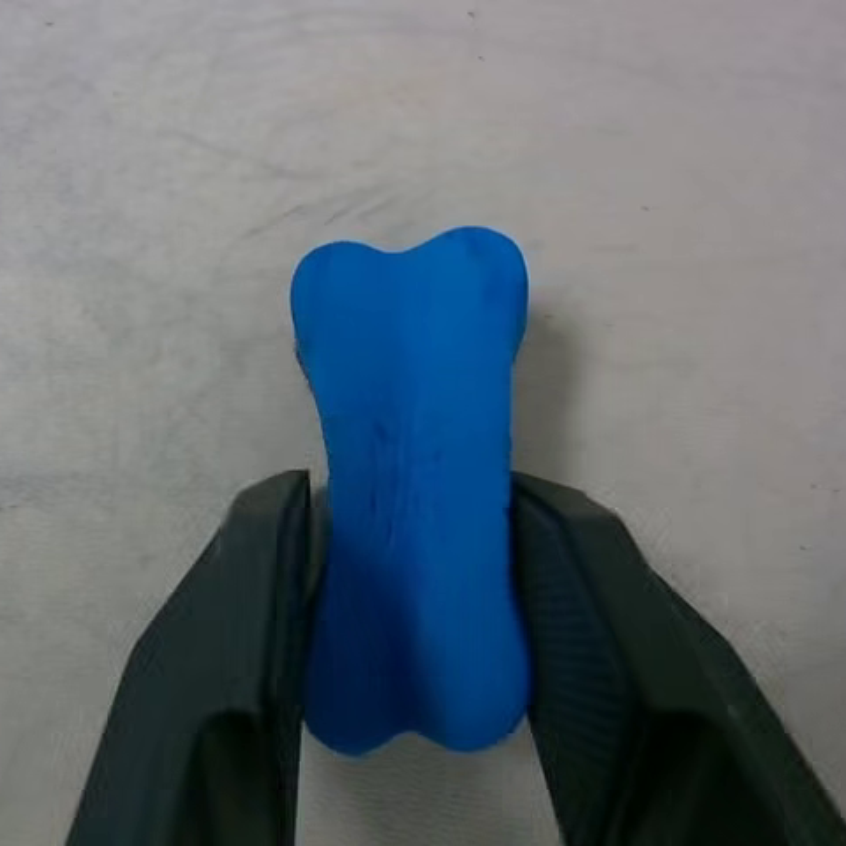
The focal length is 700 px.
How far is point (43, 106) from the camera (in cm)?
13.4
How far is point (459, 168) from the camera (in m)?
0.131
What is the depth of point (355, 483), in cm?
9.0
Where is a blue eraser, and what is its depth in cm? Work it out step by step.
Position in the image: (409, 335)
Endpoints: (407, 251), (422, 733)
Apparent size = √((422 − 407)² + (733 − 251)²) = 482 px
Actual size ≈ 6.5 cm
Depth = focal length × actual size ÷ apparent size = 700 × 6.5 ÷ 482 = 9.4 cm
